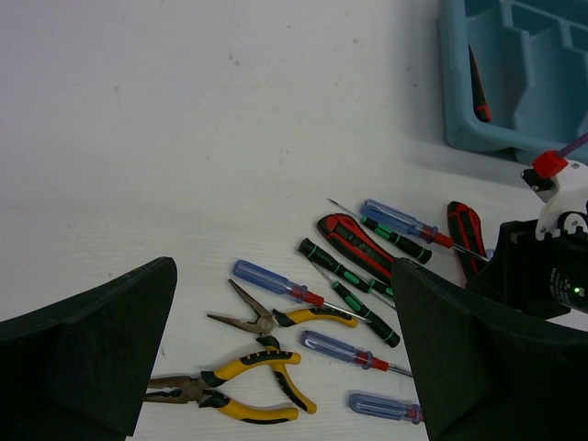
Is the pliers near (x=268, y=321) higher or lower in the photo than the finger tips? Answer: lower
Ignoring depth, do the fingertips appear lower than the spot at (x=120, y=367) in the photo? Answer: no
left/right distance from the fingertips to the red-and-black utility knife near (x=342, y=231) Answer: right: 2.3 in
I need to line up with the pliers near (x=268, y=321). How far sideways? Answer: left: 0.9 in
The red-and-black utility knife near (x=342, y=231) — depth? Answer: roughly 16.2 in
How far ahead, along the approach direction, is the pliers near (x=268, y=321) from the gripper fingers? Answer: roughly 2.9 in
